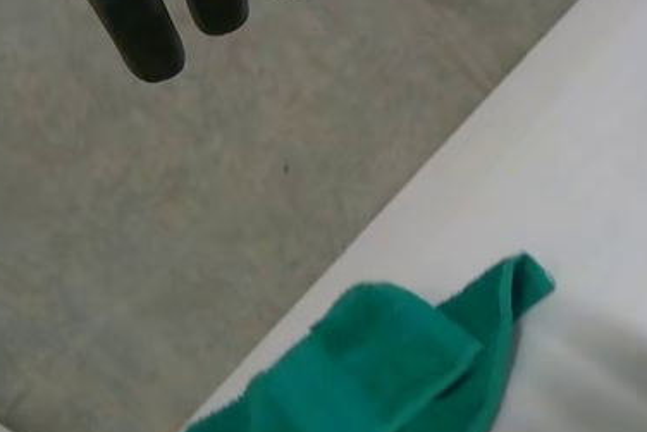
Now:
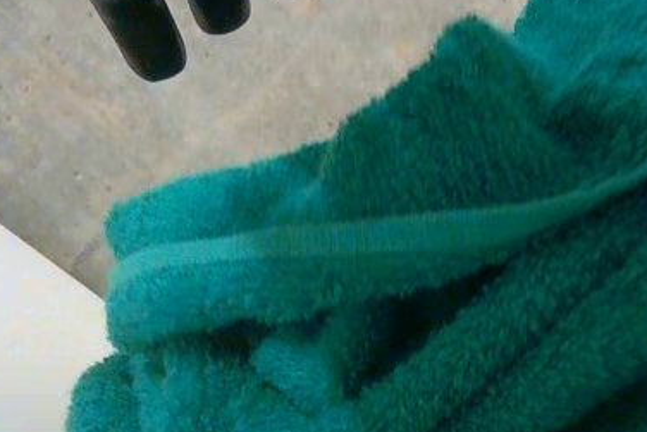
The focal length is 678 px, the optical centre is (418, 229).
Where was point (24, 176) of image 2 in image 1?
out of view
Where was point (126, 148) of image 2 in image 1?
[46, 329]
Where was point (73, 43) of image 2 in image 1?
[5, 257]
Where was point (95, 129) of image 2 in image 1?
[22, 317]
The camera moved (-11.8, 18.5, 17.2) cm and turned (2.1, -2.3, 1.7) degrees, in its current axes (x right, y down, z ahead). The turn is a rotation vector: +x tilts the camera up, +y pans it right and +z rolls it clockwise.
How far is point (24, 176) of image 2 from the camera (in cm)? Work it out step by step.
Match in image 1: out of view, so can't triangulate
Estimated depth ≈ 46.0 cm
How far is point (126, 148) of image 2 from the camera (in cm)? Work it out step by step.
Match in image 1: (46, 329)
Lens distortion: small
With the camera's turn undone = (46, 329) rotated by (-2.1, 2.3, -1.7) degrees = (82, 363)
Disparity in y = 363 - 148 = 215 px
Pixels from centre = 363 - 229 = 134 px
Depth = (focal length * move down - pixels from centre * move ahead) / disparity = (678 * 18.5 - 134 * 17.2) / 215 = (12543 - 2304.8) / 215 = 10238.2 / 215 = 47.6 cm
